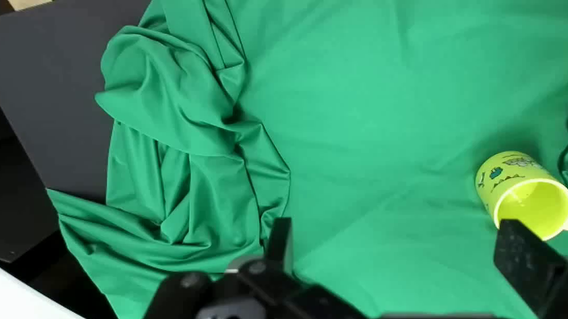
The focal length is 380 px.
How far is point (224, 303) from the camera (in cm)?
10.9
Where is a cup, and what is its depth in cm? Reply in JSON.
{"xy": [524, 195], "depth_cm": 51.7}
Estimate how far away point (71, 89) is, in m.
0.533
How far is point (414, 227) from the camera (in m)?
0.575
